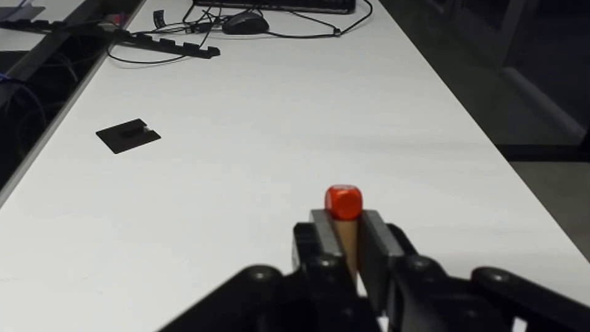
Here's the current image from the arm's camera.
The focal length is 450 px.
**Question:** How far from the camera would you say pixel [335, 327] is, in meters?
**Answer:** Approximately 0.095 meters.

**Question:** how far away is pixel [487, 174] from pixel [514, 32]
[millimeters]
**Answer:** Approximately 2426 millimeters.

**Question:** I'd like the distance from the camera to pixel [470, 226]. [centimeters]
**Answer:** Approximately 56.4 centimeters.

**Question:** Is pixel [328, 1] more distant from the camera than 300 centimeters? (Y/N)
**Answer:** N.

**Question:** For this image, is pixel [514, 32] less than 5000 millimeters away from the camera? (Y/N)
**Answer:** Y.

